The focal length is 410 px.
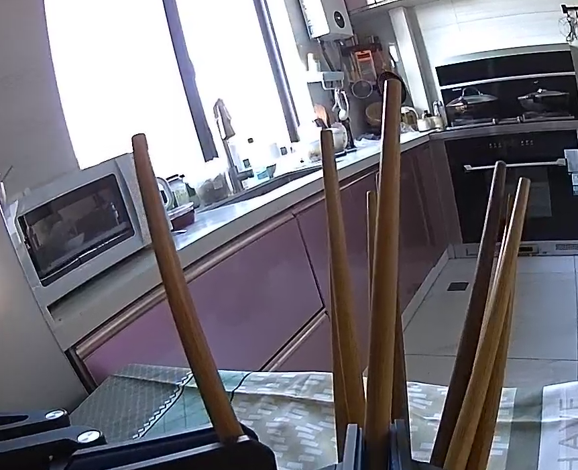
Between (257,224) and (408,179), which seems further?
(408,179)

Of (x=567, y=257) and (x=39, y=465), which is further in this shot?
(x=567, y=257)

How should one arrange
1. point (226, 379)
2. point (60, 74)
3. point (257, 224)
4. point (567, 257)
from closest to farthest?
point (226, 379) → point (257, 224) → point (60, 74) → point (567, 257)

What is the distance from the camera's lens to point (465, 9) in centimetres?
232.5

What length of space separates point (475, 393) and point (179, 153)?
1797mm

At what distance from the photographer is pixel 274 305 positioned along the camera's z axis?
43.26 inches

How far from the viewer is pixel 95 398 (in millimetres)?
508

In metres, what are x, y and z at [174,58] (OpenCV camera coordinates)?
(-0.559, -0.846, 1.770)

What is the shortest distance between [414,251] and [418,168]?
18.83 inches

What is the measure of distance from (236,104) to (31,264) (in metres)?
1.53

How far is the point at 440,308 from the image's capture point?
6.214 feet

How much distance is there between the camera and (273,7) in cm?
225.8

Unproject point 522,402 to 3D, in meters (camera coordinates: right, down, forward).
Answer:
(0.171, 0.119, 0.249)

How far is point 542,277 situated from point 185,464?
2.23m

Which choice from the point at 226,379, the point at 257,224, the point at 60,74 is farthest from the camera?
the point at 60,74

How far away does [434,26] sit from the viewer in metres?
2.49

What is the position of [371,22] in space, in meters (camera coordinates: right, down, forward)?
(0.492, -1.557, 2.643)

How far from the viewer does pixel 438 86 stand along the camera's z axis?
8.370ft

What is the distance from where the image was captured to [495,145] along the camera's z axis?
207.2 cm

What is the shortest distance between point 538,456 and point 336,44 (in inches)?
108.51

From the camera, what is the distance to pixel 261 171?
71.29 inches

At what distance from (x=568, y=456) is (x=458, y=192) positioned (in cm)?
226.8
